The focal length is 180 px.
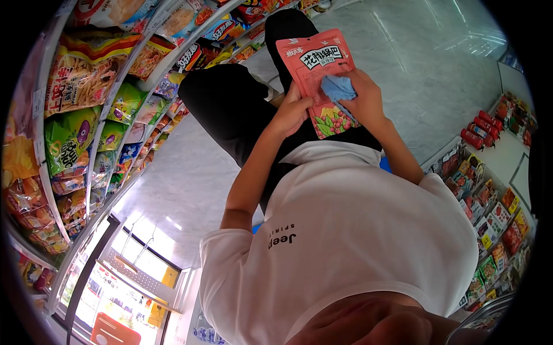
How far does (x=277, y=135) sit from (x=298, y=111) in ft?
0.22

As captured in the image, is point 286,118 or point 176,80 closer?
point 286,118

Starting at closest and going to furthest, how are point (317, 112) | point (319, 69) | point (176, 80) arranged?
point (319, 69)
point (317, 112)
point (176, 80)

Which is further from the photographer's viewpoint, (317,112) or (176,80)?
(176,80)

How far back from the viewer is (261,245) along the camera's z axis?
264 mm

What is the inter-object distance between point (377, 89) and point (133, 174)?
1.48m

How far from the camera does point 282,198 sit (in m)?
0.36

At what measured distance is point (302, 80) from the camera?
0.35 m

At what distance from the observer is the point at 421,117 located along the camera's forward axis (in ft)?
3.50

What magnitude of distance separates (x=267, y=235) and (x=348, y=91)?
0.991 feet

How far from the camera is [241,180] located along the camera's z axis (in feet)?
1.33

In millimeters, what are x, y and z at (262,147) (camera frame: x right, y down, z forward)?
(-19, -58, 377)

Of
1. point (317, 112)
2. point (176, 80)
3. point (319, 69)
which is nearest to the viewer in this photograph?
point (319, 69)

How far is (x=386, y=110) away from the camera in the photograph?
102.2 cm

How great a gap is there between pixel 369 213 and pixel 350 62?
341 mm

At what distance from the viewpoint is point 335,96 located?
300 millimetres

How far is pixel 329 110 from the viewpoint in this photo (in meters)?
0.36

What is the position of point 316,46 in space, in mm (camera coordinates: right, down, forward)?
(101, -292, 315)

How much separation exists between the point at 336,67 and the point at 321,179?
252 mm

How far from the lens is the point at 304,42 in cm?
32.1

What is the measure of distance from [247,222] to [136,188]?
180.8 centimetres

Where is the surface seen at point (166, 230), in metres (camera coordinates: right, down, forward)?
(-1.384, 0.737, 1.945)
